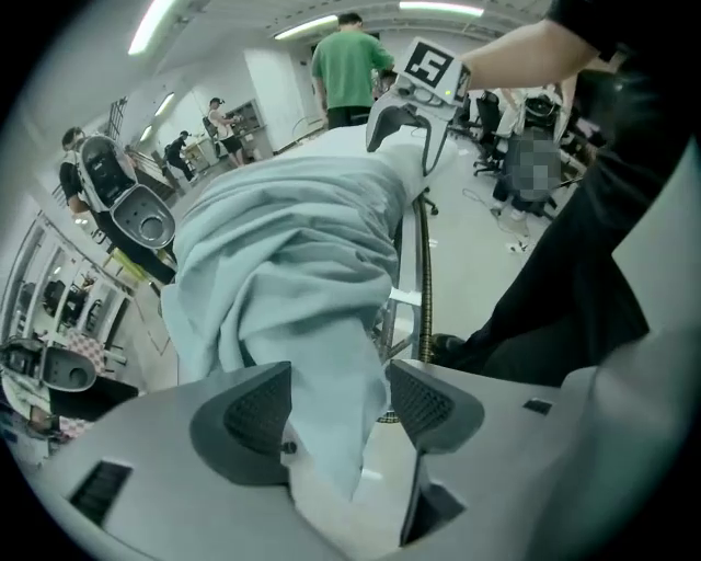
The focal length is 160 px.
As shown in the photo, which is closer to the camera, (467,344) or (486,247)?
(467,344)

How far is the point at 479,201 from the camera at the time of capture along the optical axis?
139.3 centimetres

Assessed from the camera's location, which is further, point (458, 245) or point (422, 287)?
point (458, 245)

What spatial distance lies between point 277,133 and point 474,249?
13.378ft

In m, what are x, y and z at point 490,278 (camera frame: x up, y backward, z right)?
(0.014, -0.937, 1.004)

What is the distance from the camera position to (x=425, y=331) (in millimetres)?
212

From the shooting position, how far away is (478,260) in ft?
3.367

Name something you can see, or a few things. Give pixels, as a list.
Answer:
- green shirt (351, 67)
- pillowcase (319, 330)

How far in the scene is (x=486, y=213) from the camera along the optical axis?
1.287 metres

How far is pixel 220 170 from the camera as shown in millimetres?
2641

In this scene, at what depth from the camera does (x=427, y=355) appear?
195 millimetres

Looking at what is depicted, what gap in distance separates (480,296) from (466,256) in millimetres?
322

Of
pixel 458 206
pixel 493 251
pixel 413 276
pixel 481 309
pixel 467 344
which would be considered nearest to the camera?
pixel 413 276

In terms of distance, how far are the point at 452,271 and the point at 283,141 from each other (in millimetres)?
4090

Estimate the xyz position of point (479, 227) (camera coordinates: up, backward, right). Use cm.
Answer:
(47.6, -119.1, 117.7)

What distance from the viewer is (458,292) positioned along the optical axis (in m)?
0.929

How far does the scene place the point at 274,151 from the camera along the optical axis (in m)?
2.833
